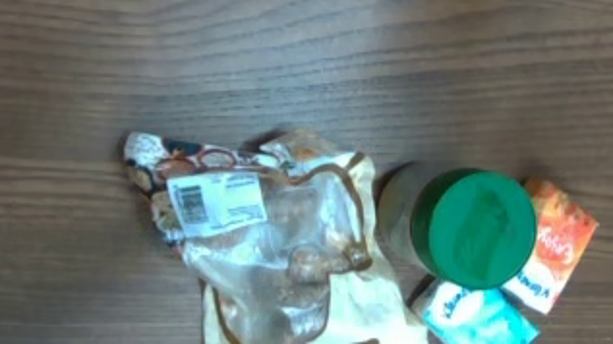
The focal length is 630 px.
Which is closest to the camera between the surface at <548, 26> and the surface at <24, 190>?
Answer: The surface at <24, 190>
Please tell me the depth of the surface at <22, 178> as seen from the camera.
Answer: Roughly 36.5 centimeters
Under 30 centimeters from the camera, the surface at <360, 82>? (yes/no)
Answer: No
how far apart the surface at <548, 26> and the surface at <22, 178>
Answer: Roughly 35.3 centimeters
